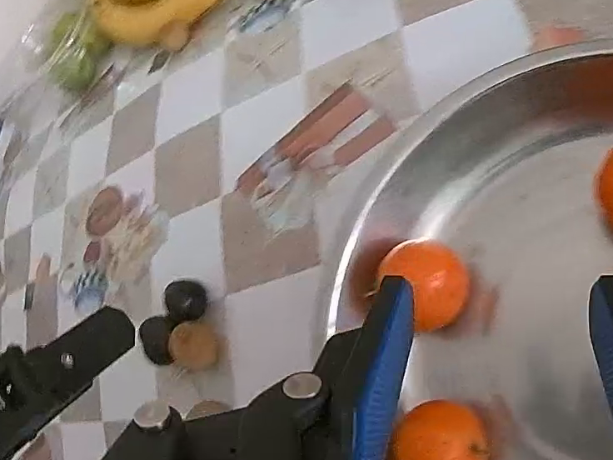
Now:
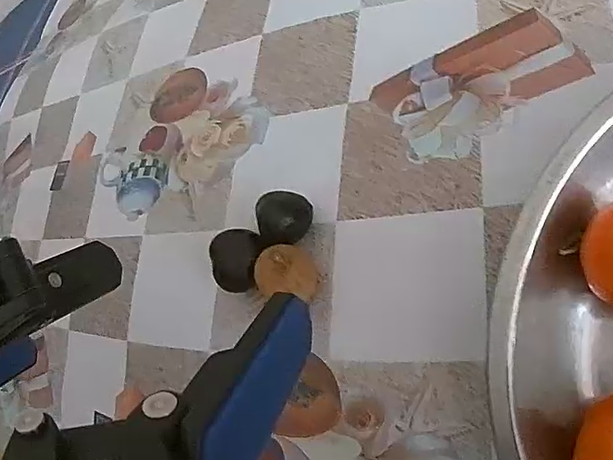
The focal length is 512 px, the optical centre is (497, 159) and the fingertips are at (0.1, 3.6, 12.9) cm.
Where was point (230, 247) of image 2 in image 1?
[153, 330]
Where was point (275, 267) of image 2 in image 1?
[181, 341]
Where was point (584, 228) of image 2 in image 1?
[386, 269]
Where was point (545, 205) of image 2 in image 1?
[342, 258]
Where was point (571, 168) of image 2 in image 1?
[360, 223]
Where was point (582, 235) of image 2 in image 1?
[386, 275]
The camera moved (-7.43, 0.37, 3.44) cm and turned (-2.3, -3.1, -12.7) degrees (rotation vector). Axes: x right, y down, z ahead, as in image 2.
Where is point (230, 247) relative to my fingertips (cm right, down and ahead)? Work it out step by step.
Match in image 1: (153, 330)
Lens distortion: too large to triangulate
Depth ≈ 19.7 cm
Right of the camera ≈ -11.5 cm
Down from the camera ≈ 3.8 cm
From the fingertips = (right, down, depth) - fingertips = (-11.5, 3.8, 19.7) - (0.1, 3.6, 12.9) = (-11.6, 0.2, 6.8) cm
Between the fingers? no
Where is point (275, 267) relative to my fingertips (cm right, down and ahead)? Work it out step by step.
Match in image 1: (181, 341)
Lens distortion: too large to triangulate
Depth ≈ 18.7 cm
Right of the camera ≈ -8.8 cm
Down from the camera ≈ 4.3 cm
From the fingertips = (right, down, depth) - fingertips = (-8.8, 4.3, 18.7) - (0.1, 3.6, 12.9) = (-8.9, 0.7, 5.8) cm
Between the fingers? no
